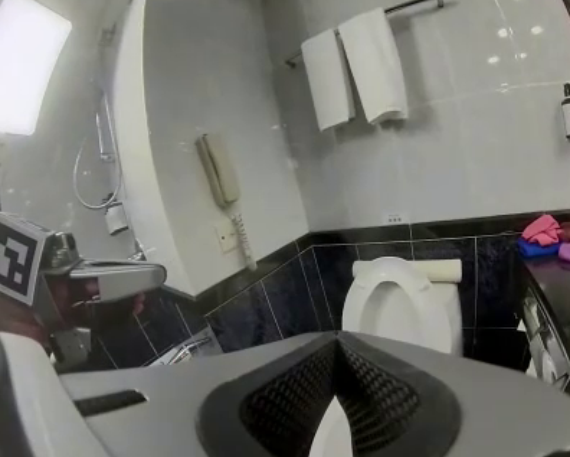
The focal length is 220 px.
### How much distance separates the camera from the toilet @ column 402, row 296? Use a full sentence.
From the viewpoint of this photo, the toilet @ column 402, row 296 is 57 centimeters away.

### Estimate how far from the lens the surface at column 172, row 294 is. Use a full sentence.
The surface at column 172, row 294 appears at a camera distance of 69 centimeters.

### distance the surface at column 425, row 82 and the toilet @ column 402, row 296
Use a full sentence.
The vector from the surface at column 425, row 82 to the toilet @ column 402, row 296 has a length of 69 centimeters.

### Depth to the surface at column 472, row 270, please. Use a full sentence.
As far as I can tell, the surface at column 472, row 270 is 57 centimeters from the camera.

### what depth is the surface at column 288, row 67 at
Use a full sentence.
The surface at column 288, row 67 is at a depth of 80 centimeters.

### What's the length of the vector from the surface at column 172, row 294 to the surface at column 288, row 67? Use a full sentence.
distance from the surface at column 172, row 294 to the surface at column 288, row 67 is roughly 97 centimeters

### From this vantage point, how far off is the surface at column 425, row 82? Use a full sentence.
The surface at column 425, row 82 sits 51 centimeters from the camera.

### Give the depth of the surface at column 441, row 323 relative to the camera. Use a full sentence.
The z-distance from the camera to the surface at column 441, row 323 is 47 centimeters.

